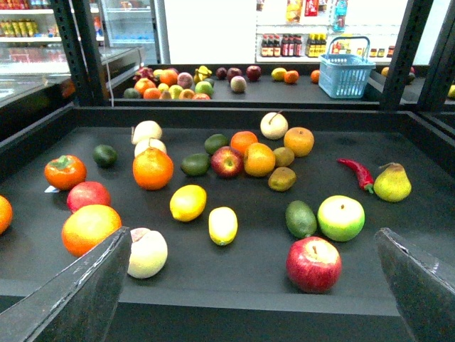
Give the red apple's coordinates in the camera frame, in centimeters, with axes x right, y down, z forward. 12.6, 13.2, 41.5
